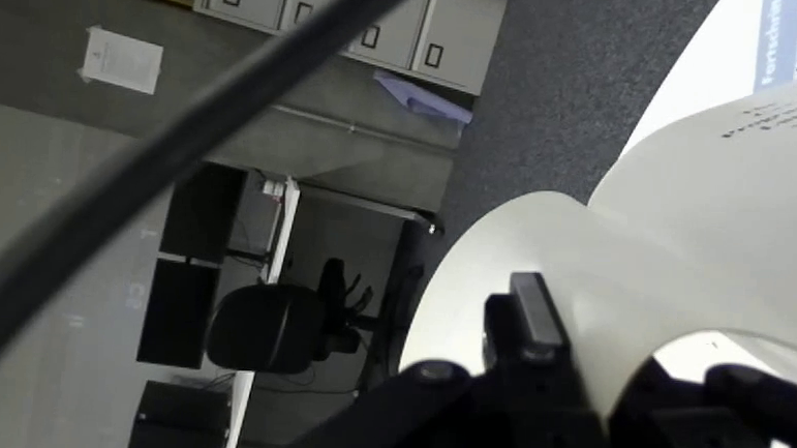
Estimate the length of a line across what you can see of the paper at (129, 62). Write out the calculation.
Real size ≈ 30.7 cm
Edge pixels: (86, 52), (159, 69)
Size in the image = √((159 - 86)² + (69 - 52)²) = 75 px
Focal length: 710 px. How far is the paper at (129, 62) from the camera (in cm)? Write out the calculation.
Depth = focal length · real size / size in the image = 710 · 30.7 / 75 = 290.6 cm
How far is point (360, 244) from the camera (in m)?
3.795
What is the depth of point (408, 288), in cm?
362.0
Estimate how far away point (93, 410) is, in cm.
377.4
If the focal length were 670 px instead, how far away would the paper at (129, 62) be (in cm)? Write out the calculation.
Depth = focal length · real size / size in the image = 670 · 30.7 / 75 = 274.3 cm
